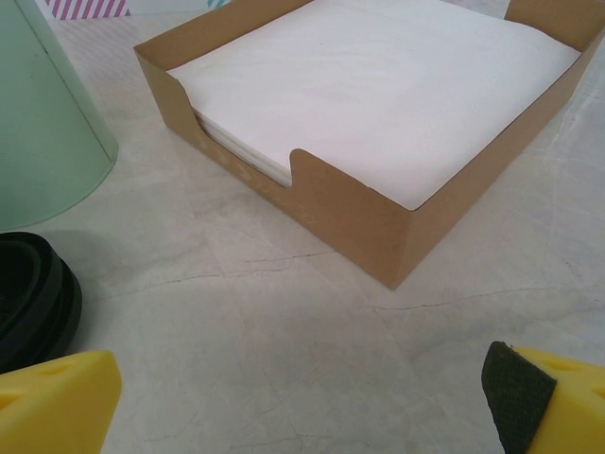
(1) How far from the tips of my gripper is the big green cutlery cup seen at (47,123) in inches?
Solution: About 7.7 inches from the big green cutlery cup seen at (47,123).
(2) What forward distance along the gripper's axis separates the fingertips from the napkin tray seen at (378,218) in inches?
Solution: About 2.6 inches, forward only.
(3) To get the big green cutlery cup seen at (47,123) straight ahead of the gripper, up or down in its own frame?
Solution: In gripper coordinates, pointing straight at the big green cutlery cup seen at (47,123) requires the gripper to move up.
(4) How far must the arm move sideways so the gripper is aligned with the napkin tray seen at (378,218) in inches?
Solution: 1.2 inches to the right, approximately.
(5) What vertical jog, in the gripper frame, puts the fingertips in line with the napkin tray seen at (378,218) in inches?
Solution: 0.4 inches up relative to the gripper axis.
